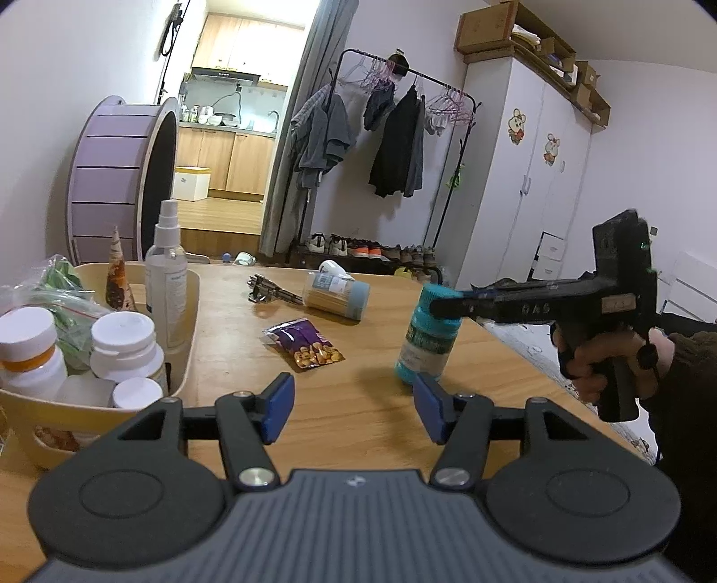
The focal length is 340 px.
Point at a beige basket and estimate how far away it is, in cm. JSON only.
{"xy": [108, 418], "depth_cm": 11.4}
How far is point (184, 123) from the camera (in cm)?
280.1
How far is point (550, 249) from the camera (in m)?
2.48
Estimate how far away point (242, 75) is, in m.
2.97
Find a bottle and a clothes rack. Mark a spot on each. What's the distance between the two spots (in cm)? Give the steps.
Bottle: at (429, 341), depth ≈ 28.7 cm
Clothes rack: at (334, 77), depth ≈ 166.5 cm
Gap across the image ≈ 137.1 cm
Depth gap = 166.5 − 28.7 = 137.8 cm
Distance = √(gap across the image² + depth gap²) = √(137.1² + 137.8²) = 194.4 cm
